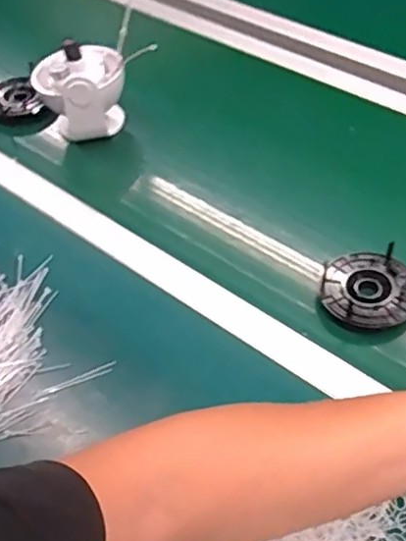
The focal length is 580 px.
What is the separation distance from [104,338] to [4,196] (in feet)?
0.878

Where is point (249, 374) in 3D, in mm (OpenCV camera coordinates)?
(45, 101, 549)

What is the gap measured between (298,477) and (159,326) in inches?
11.08

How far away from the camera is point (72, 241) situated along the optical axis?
70.4 cm

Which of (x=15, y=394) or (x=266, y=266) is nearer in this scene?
(x=15, y=394)

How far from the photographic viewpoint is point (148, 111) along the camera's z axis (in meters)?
0.854

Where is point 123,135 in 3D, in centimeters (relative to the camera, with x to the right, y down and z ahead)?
(-10.9, -17.9, 85.8)

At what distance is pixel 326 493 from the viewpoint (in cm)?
35.8

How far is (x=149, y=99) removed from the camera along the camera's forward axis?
2.792 ft

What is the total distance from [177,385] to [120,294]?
0.452 feet

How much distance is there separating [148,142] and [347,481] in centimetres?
61.1

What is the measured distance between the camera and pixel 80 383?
0.567 meters

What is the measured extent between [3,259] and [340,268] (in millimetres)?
379

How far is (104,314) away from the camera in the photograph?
0.624m

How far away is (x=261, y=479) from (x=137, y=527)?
0.271ft

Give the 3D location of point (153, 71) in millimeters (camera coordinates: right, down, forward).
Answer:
(-65, -259, 844)

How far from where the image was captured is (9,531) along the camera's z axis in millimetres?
255

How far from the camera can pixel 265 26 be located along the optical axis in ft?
3.095

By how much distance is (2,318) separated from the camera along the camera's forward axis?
62.4 centimetres
